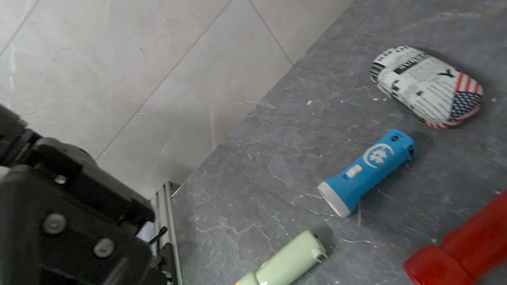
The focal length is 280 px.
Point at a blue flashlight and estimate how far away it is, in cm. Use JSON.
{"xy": [346, 187], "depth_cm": 32.5}
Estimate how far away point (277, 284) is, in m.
0.337
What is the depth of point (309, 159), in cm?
44.7
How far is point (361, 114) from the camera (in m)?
0.420
